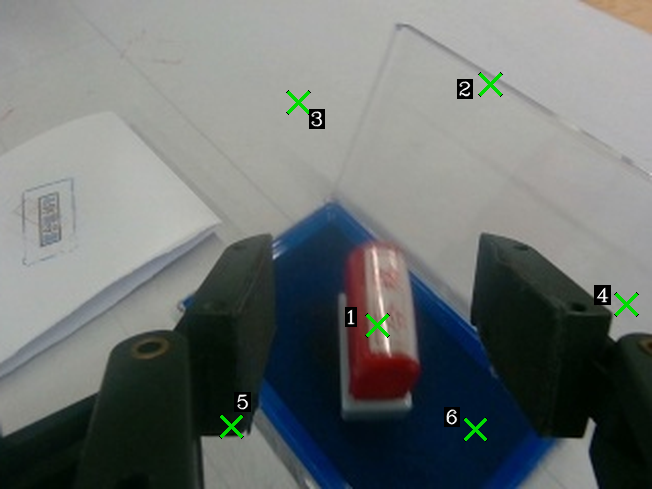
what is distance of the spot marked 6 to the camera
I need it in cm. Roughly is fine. Approx. 16 cm.
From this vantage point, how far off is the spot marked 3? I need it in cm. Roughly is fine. Approx. 27 cm.
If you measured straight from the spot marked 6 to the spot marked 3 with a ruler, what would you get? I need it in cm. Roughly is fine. Approx. 21 cm.
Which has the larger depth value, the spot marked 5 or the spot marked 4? The spot marked 4.
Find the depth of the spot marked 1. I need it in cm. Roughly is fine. Approx. 12 cm.
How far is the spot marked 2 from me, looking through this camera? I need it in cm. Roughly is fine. Approx. 29 cm.
